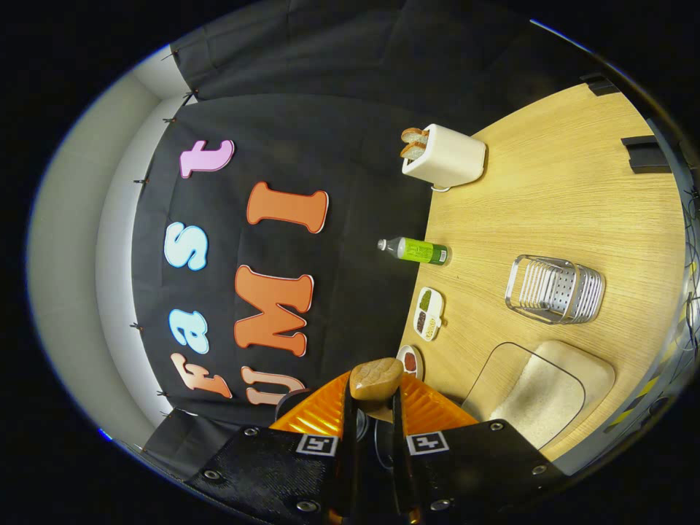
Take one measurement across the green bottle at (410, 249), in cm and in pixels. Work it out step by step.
True span ≈ 19.0 cm
Edges: (378, 244), (447, 255)
Apparent span = √((447 − 378)² + (255 − 244)²) = 70 px
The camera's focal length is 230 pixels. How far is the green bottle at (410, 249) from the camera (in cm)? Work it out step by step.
Depth = focal length × true span / apparent span = 230 × 19.0 / 70 = 62.4 cm
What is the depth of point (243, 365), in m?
0.827
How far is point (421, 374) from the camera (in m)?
0.631
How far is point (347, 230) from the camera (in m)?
0.809
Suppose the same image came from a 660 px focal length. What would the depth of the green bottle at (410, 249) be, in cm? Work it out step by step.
Depth = focal length × true span / apparent span = 660 × 19.0 / 70 = 179.1 cm
